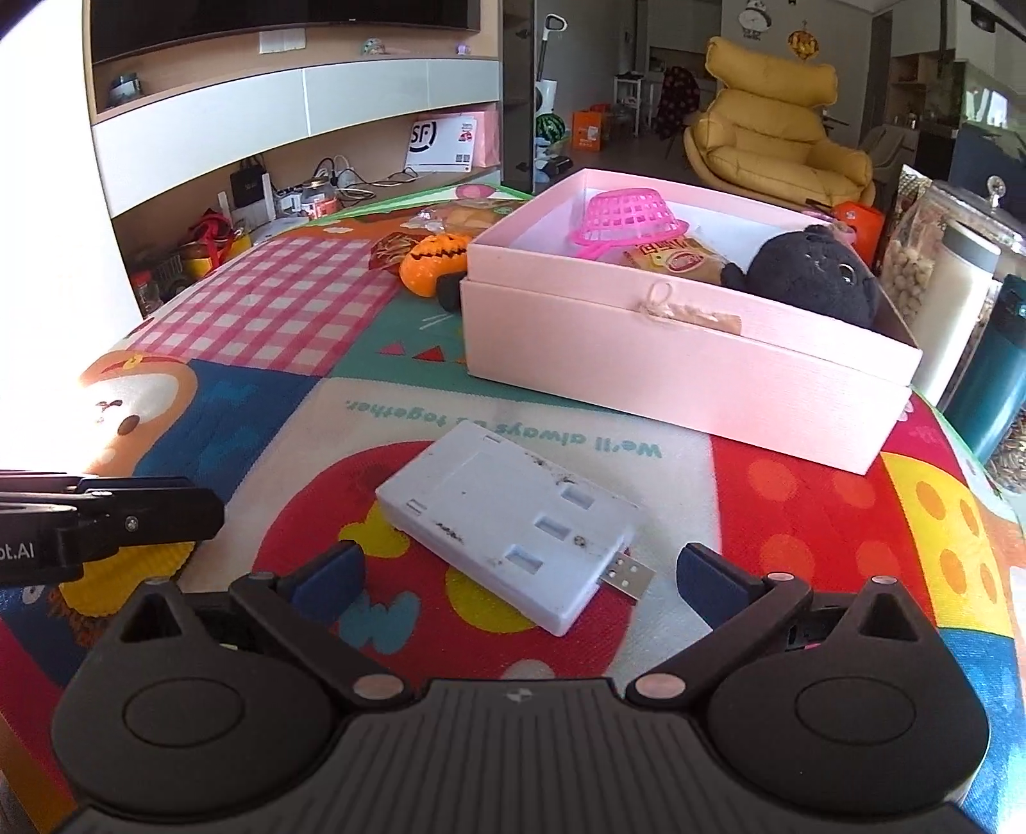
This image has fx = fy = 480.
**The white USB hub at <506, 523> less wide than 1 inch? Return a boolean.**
False

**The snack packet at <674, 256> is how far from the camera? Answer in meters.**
Roughly 0.264 meters

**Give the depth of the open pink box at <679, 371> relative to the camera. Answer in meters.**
Roughly 0.184 meters

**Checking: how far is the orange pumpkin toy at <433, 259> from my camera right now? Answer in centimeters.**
Roughly 27.3 centimeters

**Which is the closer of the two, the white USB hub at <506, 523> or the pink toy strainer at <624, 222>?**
The white USB hub

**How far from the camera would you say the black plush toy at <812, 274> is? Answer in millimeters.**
Roughly 160 millimeters

